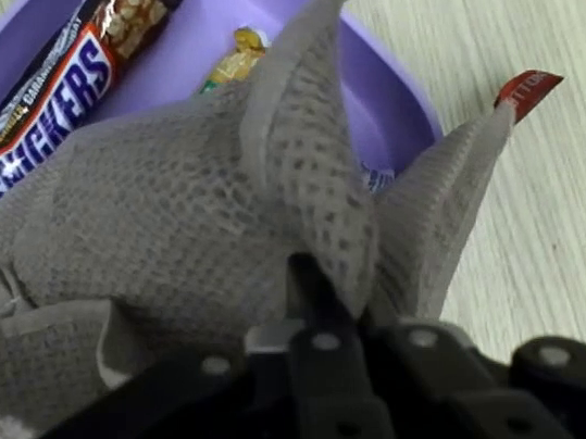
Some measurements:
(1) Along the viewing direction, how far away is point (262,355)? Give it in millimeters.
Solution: around 127 mm
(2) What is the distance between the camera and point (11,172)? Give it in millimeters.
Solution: around 289 mm
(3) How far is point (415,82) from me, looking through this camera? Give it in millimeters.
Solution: around 304 mm
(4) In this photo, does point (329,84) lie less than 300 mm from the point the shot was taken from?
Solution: yes
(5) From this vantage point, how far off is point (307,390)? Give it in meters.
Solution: around 0.109 m
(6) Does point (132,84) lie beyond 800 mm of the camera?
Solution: no
